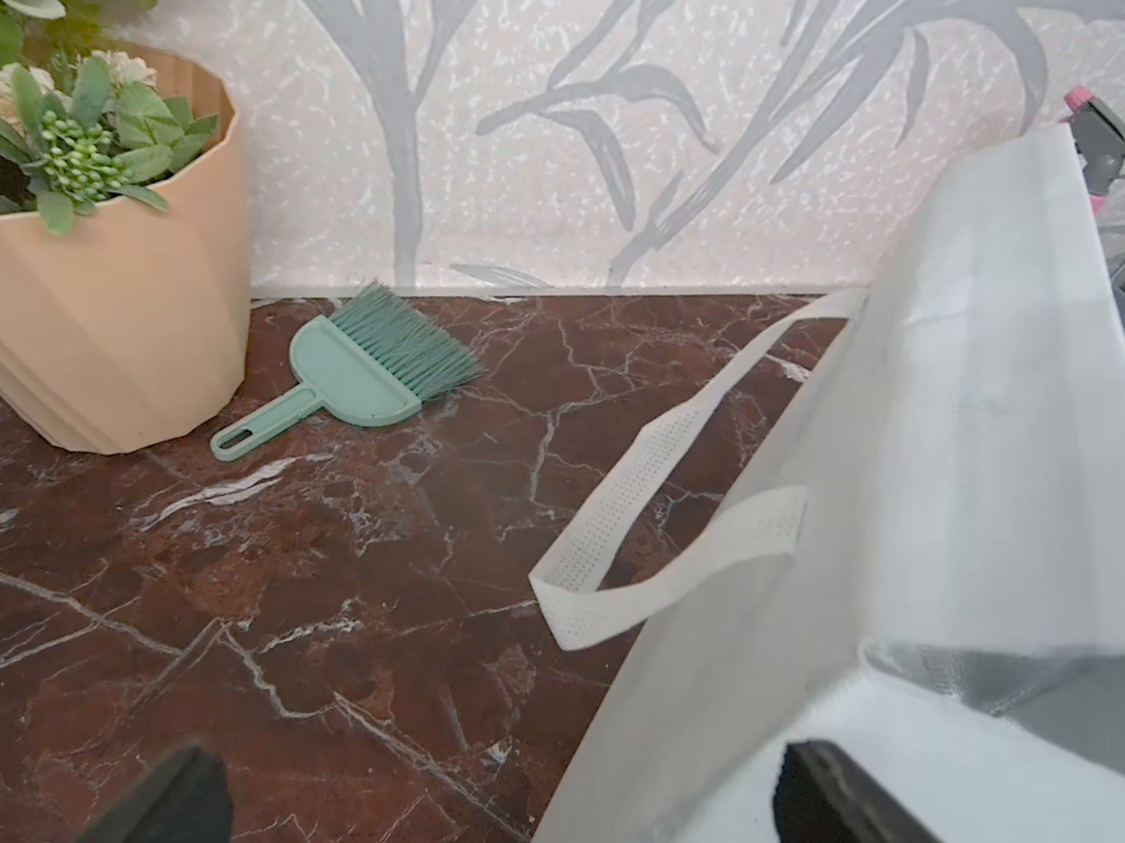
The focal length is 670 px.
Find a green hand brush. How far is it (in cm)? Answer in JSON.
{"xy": [376, 358], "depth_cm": 51.6}
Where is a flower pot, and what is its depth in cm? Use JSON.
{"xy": [99, 320], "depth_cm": 35.0}
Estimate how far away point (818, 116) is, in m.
0.579
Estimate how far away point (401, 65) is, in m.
0.497
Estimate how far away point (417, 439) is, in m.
0.478
